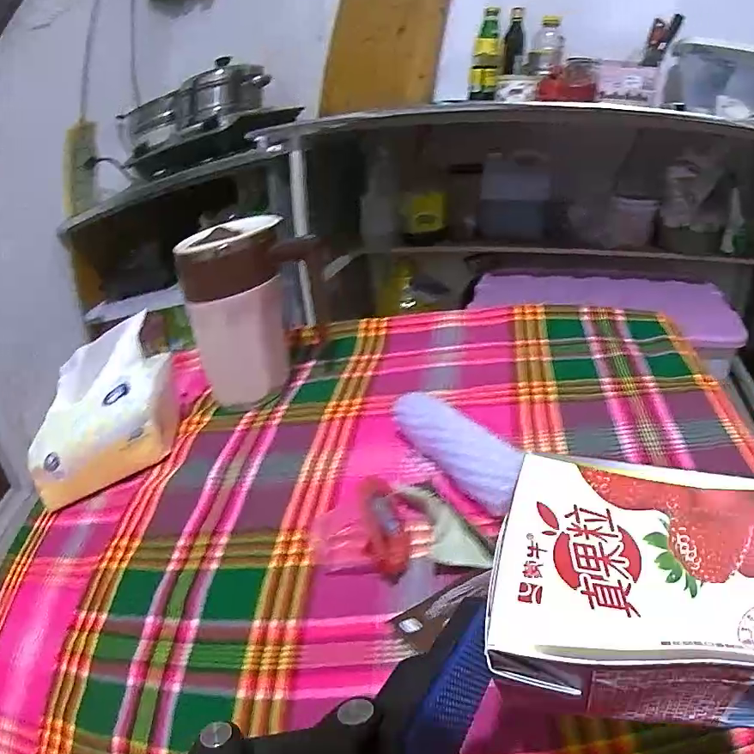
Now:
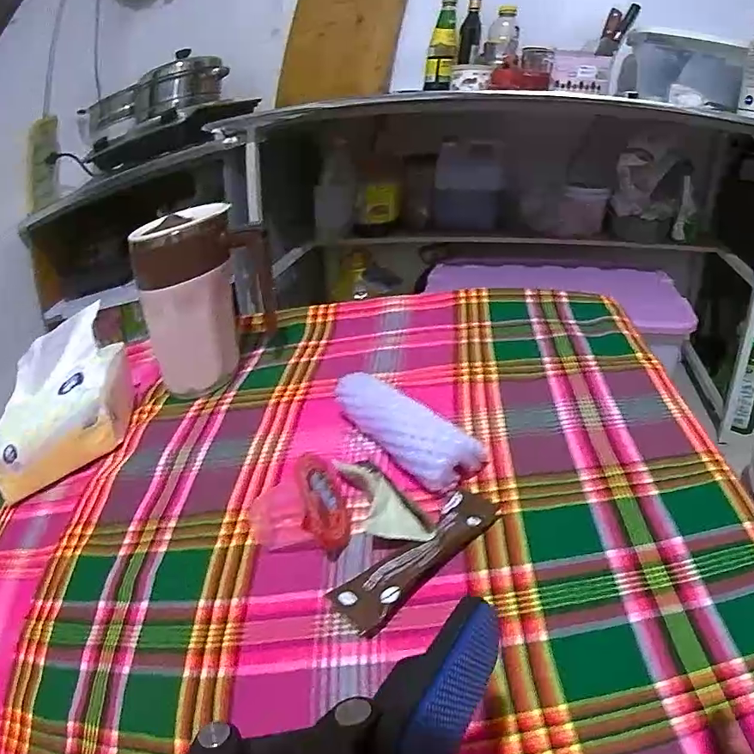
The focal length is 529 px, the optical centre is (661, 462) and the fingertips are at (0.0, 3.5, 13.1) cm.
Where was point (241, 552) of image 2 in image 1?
[297, 573]
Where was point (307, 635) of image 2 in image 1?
[367, 661]
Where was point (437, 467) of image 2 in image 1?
[500, 492]
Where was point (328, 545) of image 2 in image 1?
[388, 569]
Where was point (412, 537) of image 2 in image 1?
[477, 563]
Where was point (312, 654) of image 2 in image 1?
[372, 680]
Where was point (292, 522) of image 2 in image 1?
[351, 544]
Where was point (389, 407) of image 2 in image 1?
[448, 428]
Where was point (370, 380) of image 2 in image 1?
[428, 398]
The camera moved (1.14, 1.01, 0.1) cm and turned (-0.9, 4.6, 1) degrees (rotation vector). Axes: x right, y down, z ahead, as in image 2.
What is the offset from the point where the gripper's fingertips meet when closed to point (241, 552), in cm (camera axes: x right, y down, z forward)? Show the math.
Same point in image 1: (297, 573)
Lens distortion: noticeable, but triangulation still works here
Without the rotation = (297, 573) rotated by (0.9, -4.6, -1) degrees = (234, 578)
Parallax in y = 578 − 552 = 26 px
Pixels from centre = 578 − 462 = 116 px
Depth = (focal length × move down − pixels from centre × move ahead) / parallax = (529 × 1.01 − 116 × 0.1) / 26 = (534.29 − 11.6) / 26 = 522.69 / 26 = 20.1 cm
Right of the camera ≈ -21.1 cm
Down from the camera ≈ 4.5 cm
Offset = (right, down, depth) − fingertips = (-21.1, 4.5, 20.1) − (0.0, 3.5, 13.1) = (-21.1, 1.0, 7.0) cm
Between the fingers? no
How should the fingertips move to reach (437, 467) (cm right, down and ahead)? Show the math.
Same point in image 1: (500, 492)
Lens distortion: small
Without the rotation = (500, 492) rotated by (0.9, -4.6, -1) degrees = (453, 488)
Parallax in y = 488 − 467 = 21 px
Pixels from centre = 488 − 462 = 26 px
Depth = (focal length × move down − pixels from centre × move ahead) / parallax = (529 × 1.01 − 26 × 0.1) / 21 = (534.29 − 2.6) / 21 = 531.69 / 21 = 25.3 cm
Right of the camera ≈ -11.4 cm
Down from the camera ≈ 0.3 cm
Offset = (right, down, depth) − fingertips = (-11.4, 0.3, 25.3) − (0.0, 3.5, 13.1) = (-11.4, -3.2, 12.2) cm
Between the fingers? no
